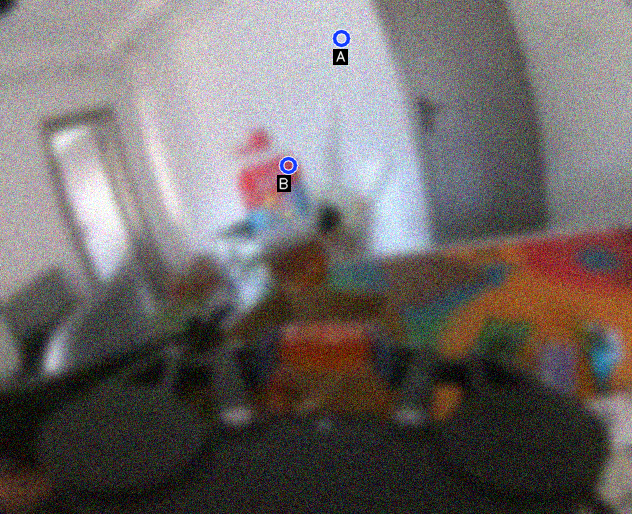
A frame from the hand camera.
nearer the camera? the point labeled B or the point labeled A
The point labeled B
